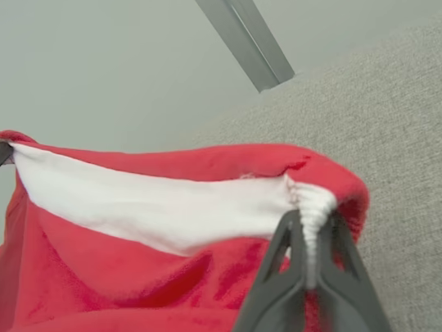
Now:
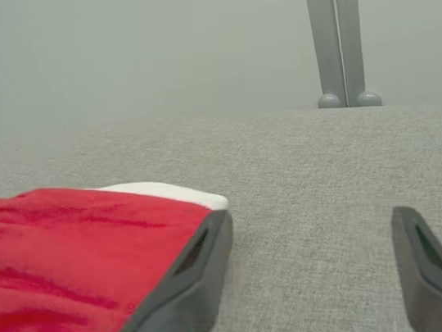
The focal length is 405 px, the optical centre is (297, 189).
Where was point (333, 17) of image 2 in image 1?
[235, 18]
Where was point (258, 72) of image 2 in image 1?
[193, 96]
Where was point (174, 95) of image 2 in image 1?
[130, 146]
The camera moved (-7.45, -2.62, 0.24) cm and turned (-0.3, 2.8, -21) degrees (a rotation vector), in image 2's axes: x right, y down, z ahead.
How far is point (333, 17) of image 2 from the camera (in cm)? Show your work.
Match in image 1: (235, 18)
Lens distortion: small
Corrected for the turn = (235, 18) rotated by (0.3, -2.8, 21) degrees = (281, 0)
Shift in x = 281 − 333 = -52 px
Pixels from centre = 281 − 297 = -16 px
Depth = (focal length × move right − pixels from centre × move ahead) ÷ shift = (405 × (-7.45) − (-16) × 0.24) ÷ (-52) = (-3017.25 − (-3.84)) ÷ (-52) = -3013.41 ÷ (-52) = 58.0 cm
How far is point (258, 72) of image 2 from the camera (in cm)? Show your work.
Match in image 1: (193, 96)
Lens distortion: small
Corrected for the turn = (193, 96) rotated by (0.3, -2.8, 21) degrees = (213, 58)
Shift in x = 213 − 258 = -45 px
Pixels from centre = 213 − 297 = -84 px
Depth = (focal length × move right − pixels from centre × move ahead) ÷ shift = (405 × (-7.45) − (-84) × 0.24) ÷ (-45) = (-3017.25 − (-20.16)) ÷ (-45) = -2997.09 ÷ (-45) = 66.6 cm
